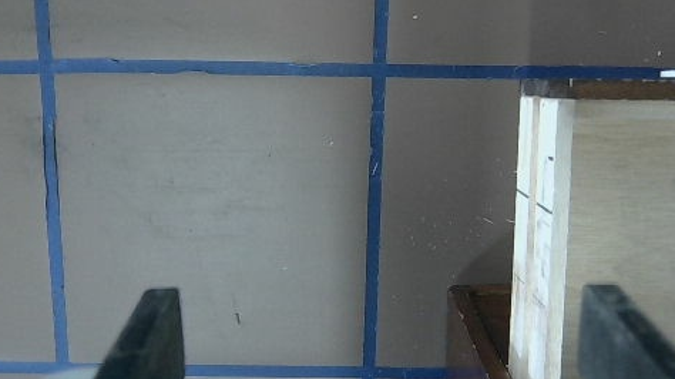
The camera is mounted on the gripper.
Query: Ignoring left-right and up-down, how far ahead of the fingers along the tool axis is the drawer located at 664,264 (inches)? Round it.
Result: 8 in.
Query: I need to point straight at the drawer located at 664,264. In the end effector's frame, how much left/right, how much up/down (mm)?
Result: 170 mm right and 79 mm down.
